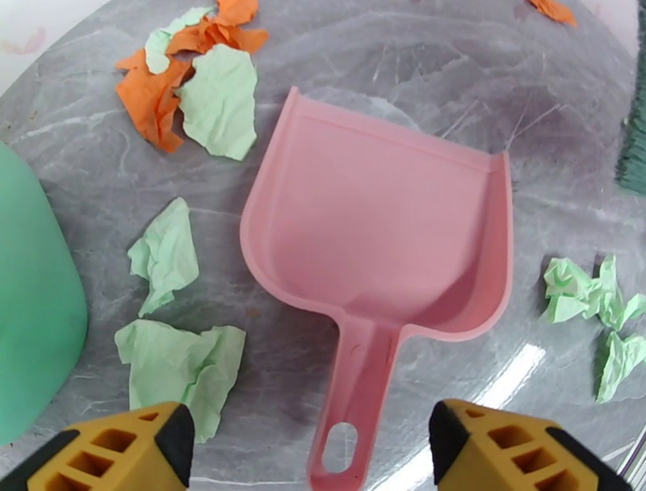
Question: which direction should the robot hand go, and how much, to face the pink dustpan at (379, 234) straight on
[a] 0.03 meters right and 0.01 meters up
[b] 0.03 meters left and 0.01 meters up
Answer: a

Question: How far away from the viewer does the pink dustpan at (379, 234) sit?
[a] 0.31 meters
[b] 0.53 meters
[c] 0.11 meters
[d] 0.18 meters
Answer: d

